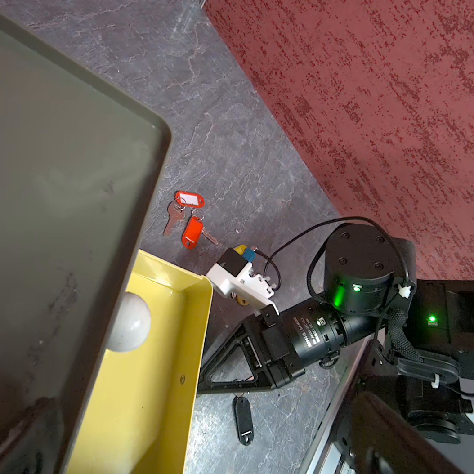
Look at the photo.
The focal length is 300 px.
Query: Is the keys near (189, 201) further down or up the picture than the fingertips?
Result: up
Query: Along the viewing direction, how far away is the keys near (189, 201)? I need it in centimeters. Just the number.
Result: 44.0
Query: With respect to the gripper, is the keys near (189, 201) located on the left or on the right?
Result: left
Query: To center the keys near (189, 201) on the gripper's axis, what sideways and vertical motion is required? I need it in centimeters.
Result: 2.1 to the left, 6.6 down
